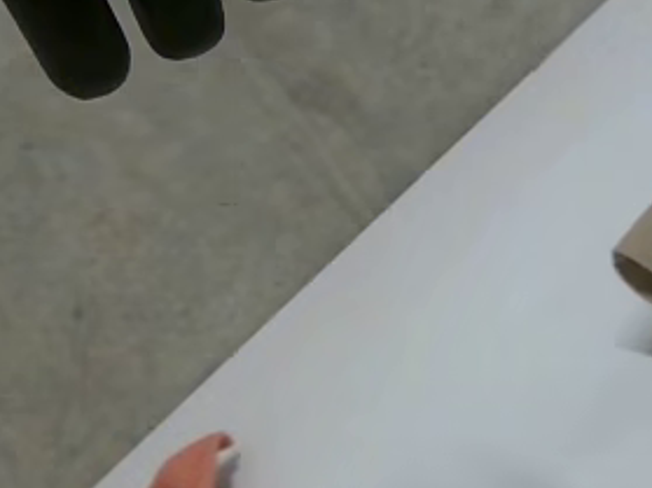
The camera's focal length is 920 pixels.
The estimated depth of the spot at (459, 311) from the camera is 49.3 cm.
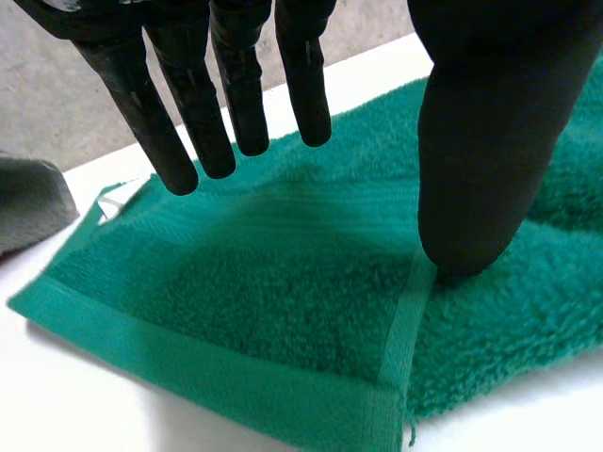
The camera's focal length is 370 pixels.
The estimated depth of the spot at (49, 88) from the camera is 50.5 cm.
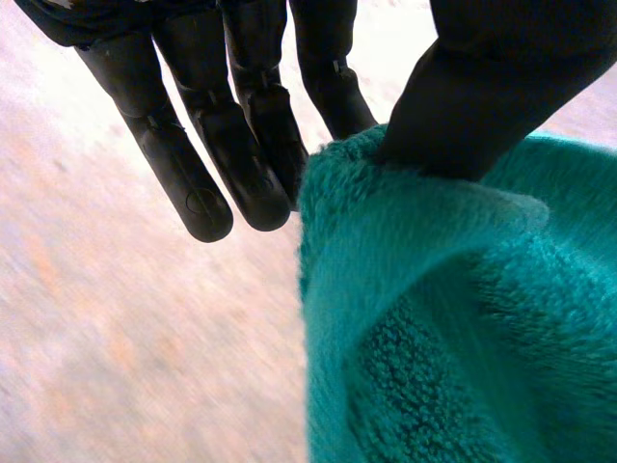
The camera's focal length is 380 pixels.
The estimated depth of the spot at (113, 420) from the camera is 49.8 cm.
